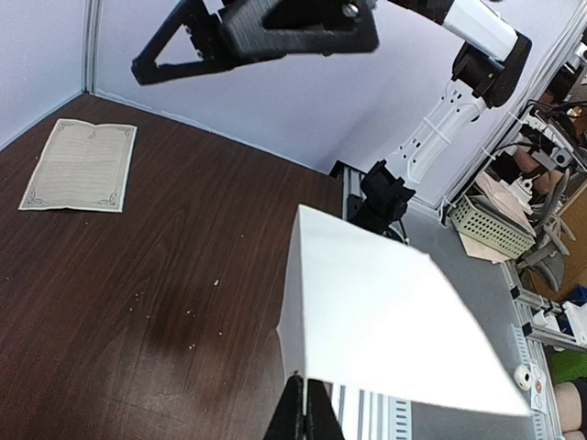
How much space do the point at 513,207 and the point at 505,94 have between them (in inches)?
18.99

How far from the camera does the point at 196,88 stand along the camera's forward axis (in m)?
0.65

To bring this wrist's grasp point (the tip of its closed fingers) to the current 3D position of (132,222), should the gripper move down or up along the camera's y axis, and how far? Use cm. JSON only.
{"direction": "up", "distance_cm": 6.4}

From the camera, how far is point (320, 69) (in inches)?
23.55

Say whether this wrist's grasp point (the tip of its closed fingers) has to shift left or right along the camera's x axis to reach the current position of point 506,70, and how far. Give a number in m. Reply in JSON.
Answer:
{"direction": "right", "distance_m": 0.287}

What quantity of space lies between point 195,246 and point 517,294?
29.70 inches

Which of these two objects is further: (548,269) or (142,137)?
(548,269)

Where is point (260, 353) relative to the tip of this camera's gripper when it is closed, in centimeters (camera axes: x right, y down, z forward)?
(-5.3, 10.4, 27.5)

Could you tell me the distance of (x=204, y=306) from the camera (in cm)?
38.3

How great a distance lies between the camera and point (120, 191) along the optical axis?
0.45 metres

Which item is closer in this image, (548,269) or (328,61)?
(328,61)

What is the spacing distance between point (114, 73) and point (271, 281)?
0.67 meters

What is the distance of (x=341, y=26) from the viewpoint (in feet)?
0.38

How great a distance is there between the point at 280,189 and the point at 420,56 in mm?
412

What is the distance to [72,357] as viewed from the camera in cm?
26.7

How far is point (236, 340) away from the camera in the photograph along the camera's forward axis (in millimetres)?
369

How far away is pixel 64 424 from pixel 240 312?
0.27 m

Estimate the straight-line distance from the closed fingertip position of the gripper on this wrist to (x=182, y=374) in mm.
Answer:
284

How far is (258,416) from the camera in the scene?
0.31 m

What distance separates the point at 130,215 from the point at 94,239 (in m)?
0.07

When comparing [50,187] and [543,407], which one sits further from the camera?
[543,407]

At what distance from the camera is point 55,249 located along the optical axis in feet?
1.11

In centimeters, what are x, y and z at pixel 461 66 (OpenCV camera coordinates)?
(24.0, -24.4, 37.7)

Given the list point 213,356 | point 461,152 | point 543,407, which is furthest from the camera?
point 461,152

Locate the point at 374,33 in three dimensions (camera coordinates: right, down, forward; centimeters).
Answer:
(3.4, -9.0, 12.1)

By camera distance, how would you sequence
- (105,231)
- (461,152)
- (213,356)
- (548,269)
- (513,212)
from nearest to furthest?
(213,356) < (105,231) < (461,152) < (513,212) < (548,269)

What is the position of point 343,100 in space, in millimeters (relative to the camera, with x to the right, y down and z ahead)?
(93, -286, 641)
